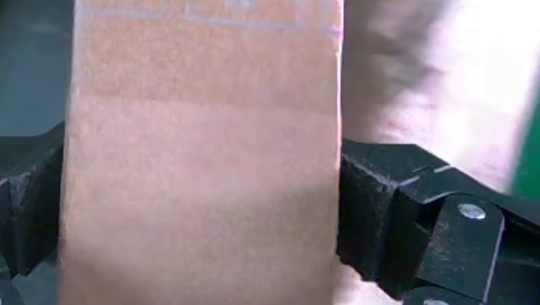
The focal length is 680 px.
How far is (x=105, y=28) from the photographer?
0.118 m

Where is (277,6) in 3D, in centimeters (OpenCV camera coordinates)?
(0.1, -2.7, 12.4)

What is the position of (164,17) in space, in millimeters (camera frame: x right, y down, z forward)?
(-19, -25, 120)

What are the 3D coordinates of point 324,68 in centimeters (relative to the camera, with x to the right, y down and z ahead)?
(1.0, -1.6, 12.7)

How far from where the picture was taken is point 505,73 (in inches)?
22.72

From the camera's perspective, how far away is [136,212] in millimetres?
123

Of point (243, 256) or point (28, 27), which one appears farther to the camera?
point (28, 27)

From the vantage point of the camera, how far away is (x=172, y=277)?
0.125 meters

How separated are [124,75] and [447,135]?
47.8 centimetres

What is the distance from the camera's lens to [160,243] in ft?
0.406

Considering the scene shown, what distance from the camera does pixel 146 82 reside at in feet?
0.396

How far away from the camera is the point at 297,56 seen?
0.126 m

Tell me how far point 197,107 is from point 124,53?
0.054ft

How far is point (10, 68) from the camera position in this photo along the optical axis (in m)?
0.464

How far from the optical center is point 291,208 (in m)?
0.129

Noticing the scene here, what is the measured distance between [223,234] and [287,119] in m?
0.024

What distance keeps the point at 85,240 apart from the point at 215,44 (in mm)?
43

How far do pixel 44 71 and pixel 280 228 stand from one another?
387mm

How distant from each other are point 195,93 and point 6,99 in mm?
386
